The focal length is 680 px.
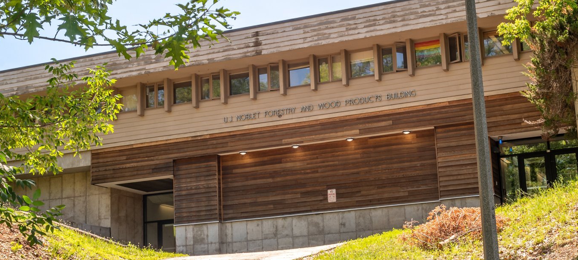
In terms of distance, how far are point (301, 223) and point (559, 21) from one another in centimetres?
1105

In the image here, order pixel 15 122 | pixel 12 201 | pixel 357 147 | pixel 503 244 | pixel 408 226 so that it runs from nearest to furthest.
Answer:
pixel 12 201 → pixel 15 122 → pixel 503 244 → pixel 408 226 → pixel 357 147

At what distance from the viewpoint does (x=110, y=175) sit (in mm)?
26201

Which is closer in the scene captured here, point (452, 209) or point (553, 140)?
point (452, 209)

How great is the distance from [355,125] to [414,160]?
2313 millimetres

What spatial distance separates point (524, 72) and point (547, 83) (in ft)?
6.33

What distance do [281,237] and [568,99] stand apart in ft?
35.5

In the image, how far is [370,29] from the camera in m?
22.3

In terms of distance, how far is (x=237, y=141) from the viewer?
2457cm

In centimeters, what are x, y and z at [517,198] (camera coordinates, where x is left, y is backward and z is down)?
(-576, -1724, 172)

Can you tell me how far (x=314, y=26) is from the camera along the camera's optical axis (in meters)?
23.0

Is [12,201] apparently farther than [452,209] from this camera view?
No

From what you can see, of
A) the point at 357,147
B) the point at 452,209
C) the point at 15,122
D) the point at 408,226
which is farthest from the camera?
the point at 357,147

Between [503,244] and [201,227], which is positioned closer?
[503,244]

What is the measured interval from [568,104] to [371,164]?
23.6 feet

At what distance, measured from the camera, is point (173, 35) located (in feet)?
17.7

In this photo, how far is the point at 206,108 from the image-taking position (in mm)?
24994

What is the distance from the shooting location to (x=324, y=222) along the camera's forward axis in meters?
23.9

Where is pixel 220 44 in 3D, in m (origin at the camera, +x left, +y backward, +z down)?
(2.45, -23.96, -3.03)

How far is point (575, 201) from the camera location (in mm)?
12935

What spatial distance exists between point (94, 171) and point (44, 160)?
17.1 m

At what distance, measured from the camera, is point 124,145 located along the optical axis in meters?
25.8

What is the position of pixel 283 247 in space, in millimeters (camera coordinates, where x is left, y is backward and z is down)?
(193, -24165, 4163)
